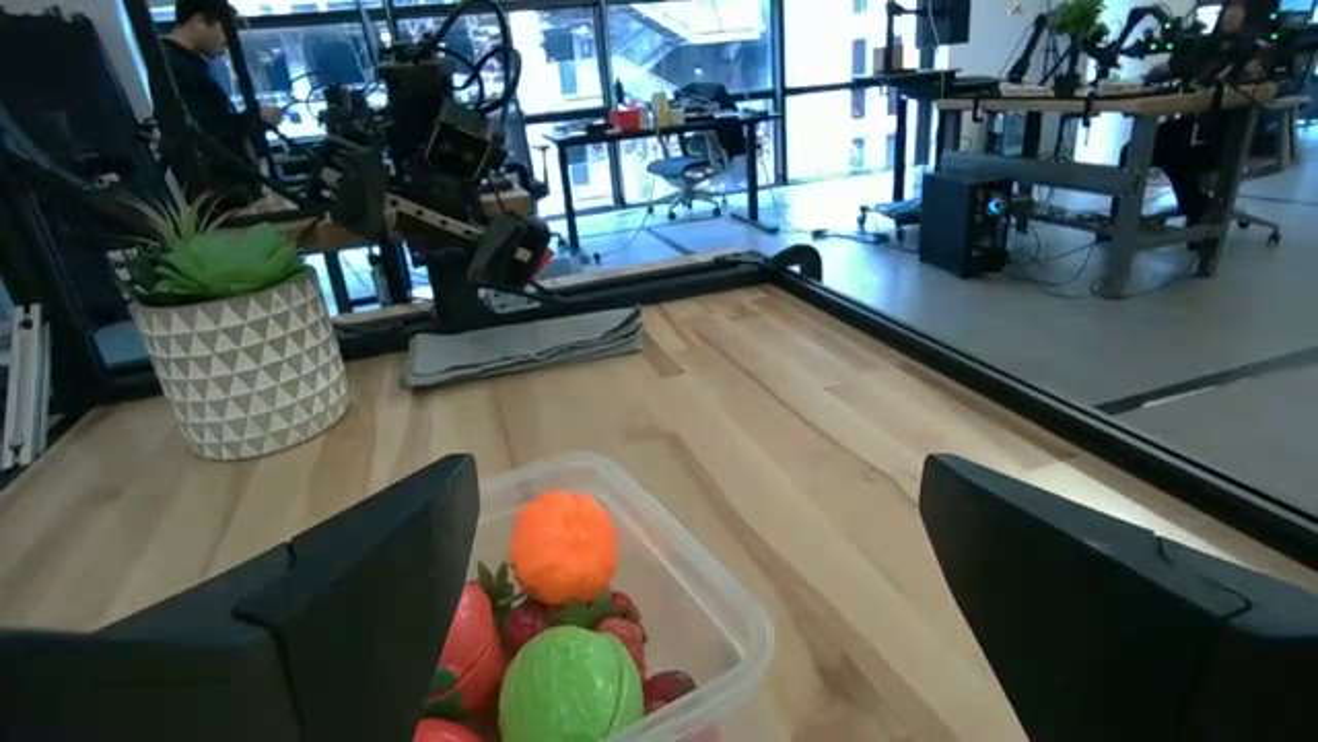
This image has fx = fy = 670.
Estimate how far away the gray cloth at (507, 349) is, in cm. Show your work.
Actual size ≈ 22.5 cm
Opposite edges: (408, 362), (639, 333)
Apparent size = √((639 - 408)² + (362 - 333)²) = 233 px
Distance = focal length · actual size / apparent size = 670 · 22.5 / 233 = 64.7 cm
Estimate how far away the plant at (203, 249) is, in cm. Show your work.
Actual size ≈ 12.7 cm
Opposite edges: (127, 254), (293, 245)
Apparent size = √((293 - 127)² + (254 - 245)²) = 166 px
Distance = focal length · actual size / apparent size = 670 · 12.7 / 166 = 51.3 cm
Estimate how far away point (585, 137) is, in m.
4.081
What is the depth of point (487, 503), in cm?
32.0
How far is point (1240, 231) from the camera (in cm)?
393.4
